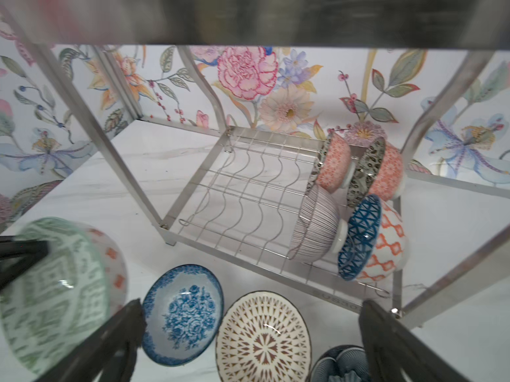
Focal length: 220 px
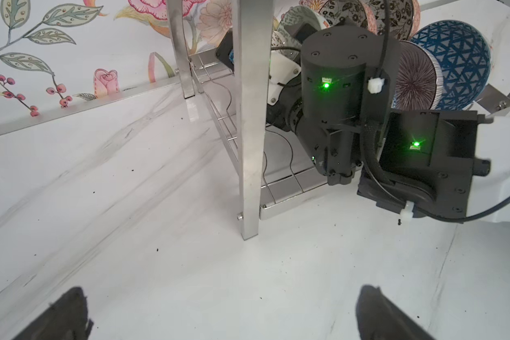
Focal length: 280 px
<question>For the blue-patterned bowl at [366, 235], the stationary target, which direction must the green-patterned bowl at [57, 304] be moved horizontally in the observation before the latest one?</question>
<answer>right</answer>
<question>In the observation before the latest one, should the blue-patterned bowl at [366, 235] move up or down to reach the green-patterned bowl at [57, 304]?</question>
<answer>down</answer>
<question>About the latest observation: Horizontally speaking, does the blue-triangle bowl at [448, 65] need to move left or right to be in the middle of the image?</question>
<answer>left</answer>
